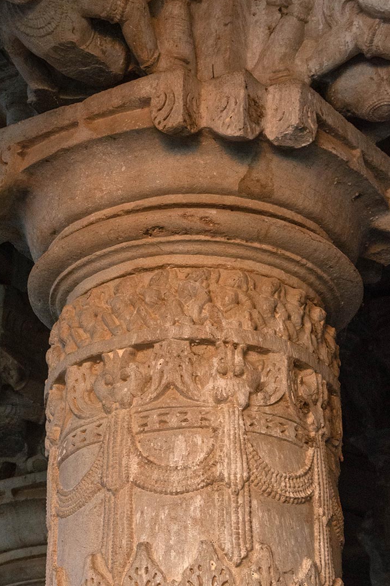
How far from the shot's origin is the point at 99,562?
147 inches

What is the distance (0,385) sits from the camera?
6.45 metres

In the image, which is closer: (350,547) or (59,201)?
(59,201)

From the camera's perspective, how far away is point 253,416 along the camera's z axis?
387cm

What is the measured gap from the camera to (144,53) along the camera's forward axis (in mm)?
4223

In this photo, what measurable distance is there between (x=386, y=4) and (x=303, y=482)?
128 centimetres

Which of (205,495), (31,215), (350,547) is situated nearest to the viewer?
(205,495)

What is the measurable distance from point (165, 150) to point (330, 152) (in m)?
0.43

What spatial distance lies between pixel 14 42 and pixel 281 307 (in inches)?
39.7

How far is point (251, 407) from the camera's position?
387 centimetres

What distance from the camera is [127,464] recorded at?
3.80 meters

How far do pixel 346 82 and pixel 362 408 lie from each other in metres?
4.05

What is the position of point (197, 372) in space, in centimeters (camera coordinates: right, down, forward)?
(1, 19, 390)

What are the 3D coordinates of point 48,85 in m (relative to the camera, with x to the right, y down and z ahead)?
(-0.39, -0.55, 4.34)

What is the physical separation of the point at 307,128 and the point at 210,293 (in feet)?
1.59

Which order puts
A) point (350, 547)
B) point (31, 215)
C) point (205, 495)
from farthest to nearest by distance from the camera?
point (350, 547)
point (31, 215)
point (205, 495)

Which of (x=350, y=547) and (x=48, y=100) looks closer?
(x=48, y=100)

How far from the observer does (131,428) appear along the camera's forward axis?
3.86 metres

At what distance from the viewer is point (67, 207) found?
167 inches

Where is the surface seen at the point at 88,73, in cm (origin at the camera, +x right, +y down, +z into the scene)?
(-28, -57, 424)

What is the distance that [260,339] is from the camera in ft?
13.0

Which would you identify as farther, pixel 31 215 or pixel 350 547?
pixel 350 547

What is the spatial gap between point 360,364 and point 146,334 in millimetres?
4323
